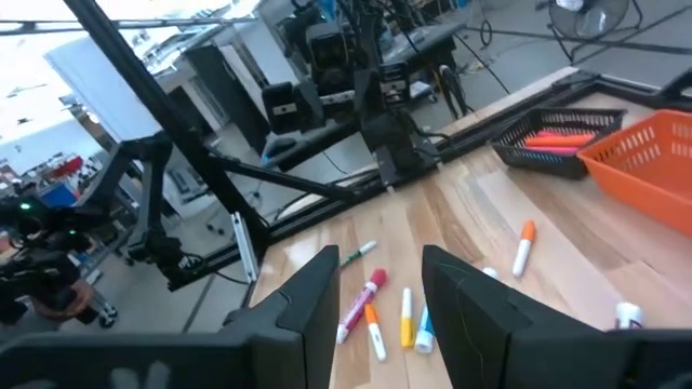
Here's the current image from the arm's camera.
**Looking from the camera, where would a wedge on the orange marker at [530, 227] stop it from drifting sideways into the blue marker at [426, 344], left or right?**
left

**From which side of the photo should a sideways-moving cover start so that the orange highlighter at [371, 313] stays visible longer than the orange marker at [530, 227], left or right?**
right

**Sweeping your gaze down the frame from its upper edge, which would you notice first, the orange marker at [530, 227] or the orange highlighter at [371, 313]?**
the orange marker

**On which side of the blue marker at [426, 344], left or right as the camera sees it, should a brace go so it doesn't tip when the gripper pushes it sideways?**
right

